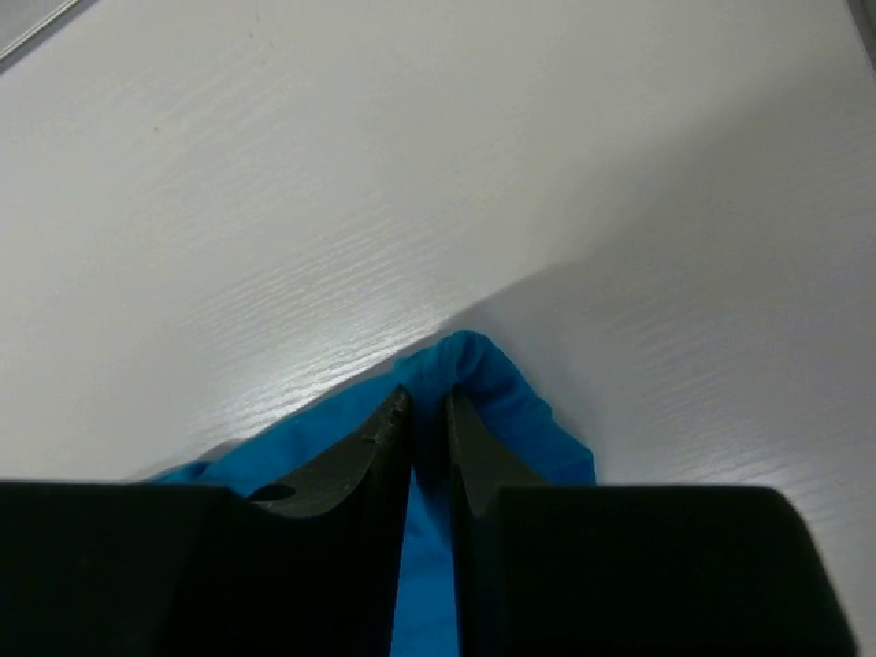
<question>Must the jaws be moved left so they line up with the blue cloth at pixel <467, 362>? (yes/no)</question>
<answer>No</answer>
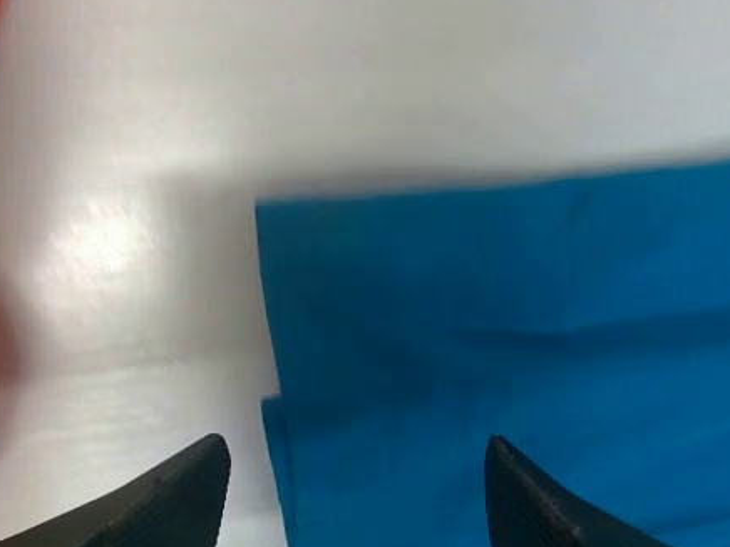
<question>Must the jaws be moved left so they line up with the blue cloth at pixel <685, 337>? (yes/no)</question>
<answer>No</answer>
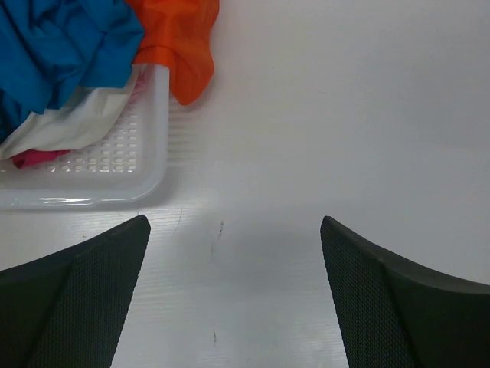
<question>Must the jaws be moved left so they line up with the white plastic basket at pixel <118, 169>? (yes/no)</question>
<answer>Yes</answer>
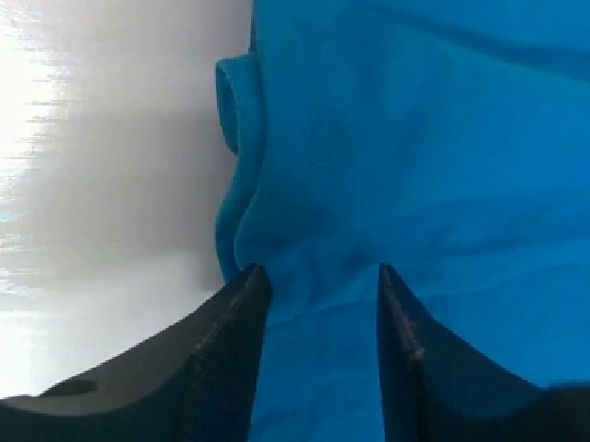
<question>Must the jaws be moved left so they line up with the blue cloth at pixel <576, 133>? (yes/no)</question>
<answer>No</answer>
